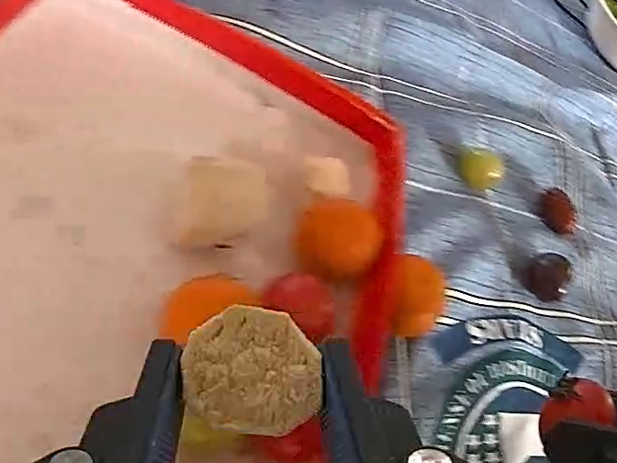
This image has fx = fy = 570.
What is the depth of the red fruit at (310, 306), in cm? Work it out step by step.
Physical size ≈ 2.9 cm
Endpoints: (273, 280), (334, 323)
Apparent size = sqrt((334 - 273)^2 + (323 - 280)^2) = 75 px
Depth = focal length * physical size / apparent size = 570 * 2.9 / 75 = 22.0 cm
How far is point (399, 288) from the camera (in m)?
0.228
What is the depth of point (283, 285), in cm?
20.6
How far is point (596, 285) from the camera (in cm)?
30.3
